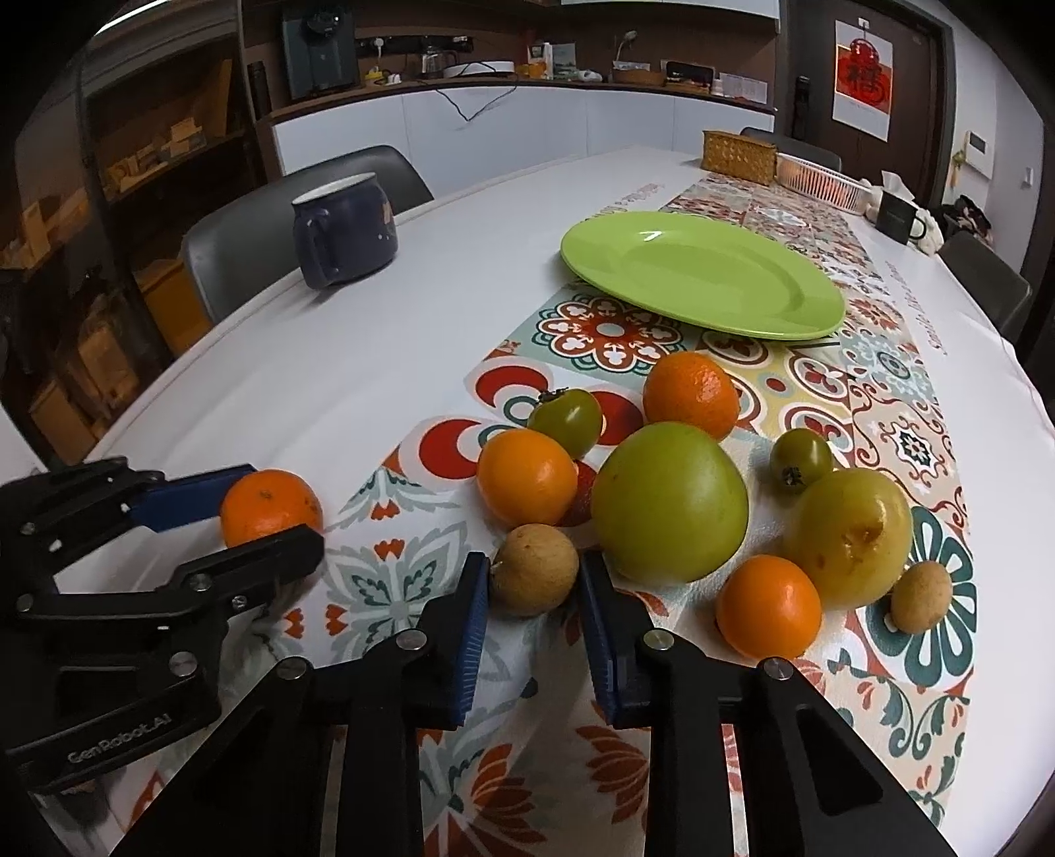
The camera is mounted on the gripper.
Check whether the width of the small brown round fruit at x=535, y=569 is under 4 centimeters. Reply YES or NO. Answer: YES
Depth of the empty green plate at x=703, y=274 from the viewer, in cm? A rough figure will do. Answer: 27
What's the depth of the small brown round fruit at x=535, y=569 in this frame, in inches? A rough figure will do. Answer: 4
